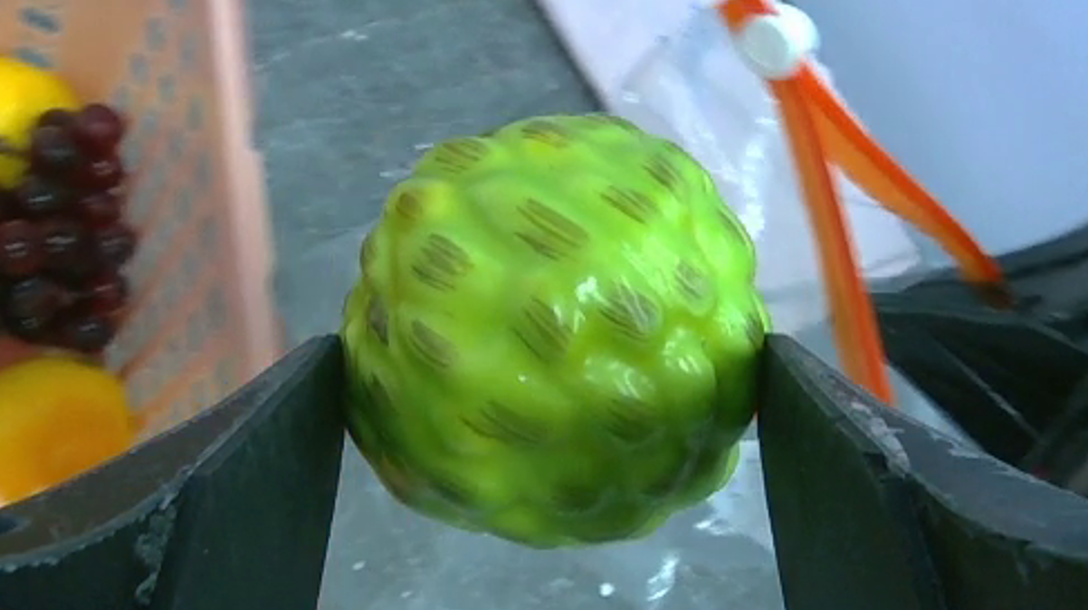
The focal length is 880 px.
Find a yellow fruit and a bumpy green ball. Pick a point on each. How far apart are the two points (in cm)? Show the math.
Yellow fruit: pixel (45, 418), depth ≈ 27.9 cm
Bumpy green ball: pixel (557, 325), depth ≈ 11.6 cm
Difference across the image ≈ 17.3 cm
Depth difference = 27.9 − 11.6 = 16.3 cm
Straight-line distance = √(difference across the image² + depth difference²) = √(17.3² + 16.3²) = 23.8 cm
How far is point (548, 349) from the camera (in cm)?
11.6
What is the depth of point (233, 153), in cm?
24.8
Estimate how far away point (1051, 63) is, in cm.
70.1
